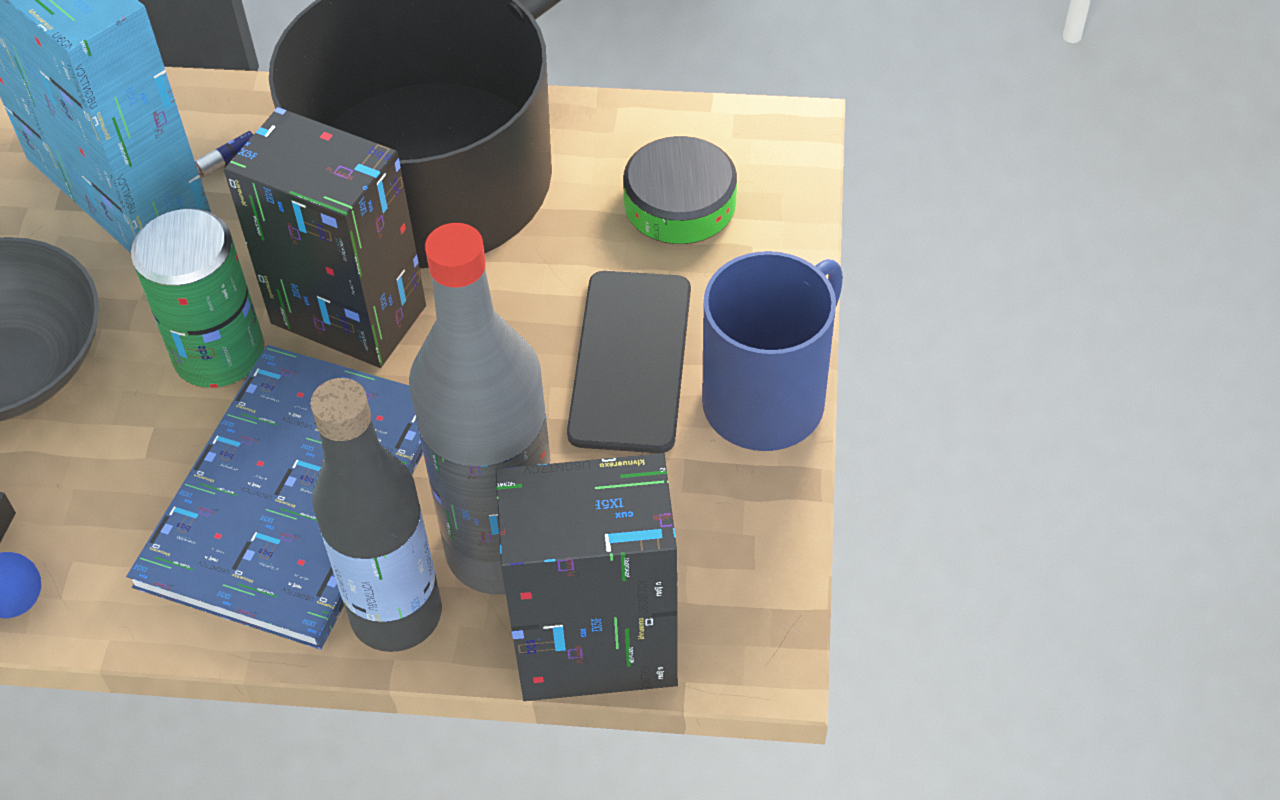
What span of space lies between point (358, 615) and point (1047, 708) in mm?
1172

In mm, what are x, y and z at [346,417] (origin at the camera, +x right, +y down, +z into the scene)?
(-157, 9, 938)

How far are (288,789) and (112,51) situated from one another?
1.079 m

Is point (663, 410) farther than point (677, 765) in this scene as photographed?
No

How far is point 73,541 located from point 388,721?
924 mm

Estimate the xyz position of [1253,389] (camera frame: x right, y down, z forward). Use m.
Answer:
(0.802, -0.014, 2.297)

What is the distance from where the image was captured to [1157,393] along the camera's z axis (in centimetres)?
229.6

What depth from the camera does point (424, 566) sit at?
1066 mm

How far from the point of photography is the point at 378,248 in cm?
117.4

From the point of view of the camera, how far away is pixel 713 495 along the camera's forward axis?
1178 millimetres

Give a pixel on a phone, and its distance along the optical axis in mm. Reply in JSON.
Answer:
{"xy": [630, 362], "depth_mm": 1235}

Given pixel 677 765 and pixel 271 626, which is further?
pixel 677 765

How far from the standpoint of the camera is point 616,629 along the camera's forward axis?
1.028 metres

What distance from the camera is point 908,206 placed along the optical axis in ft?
8.188

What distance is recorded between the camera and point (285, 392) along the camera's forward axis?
47.90 inches

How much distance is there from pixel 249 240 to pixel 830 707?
108.3cm

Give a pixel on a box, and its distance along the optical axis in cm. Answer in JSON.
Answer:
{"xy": [590, 575], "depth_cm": 97.5}

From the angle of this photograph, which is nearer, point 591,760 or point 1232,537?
point 591,760

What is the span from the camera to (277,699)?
1118 mm
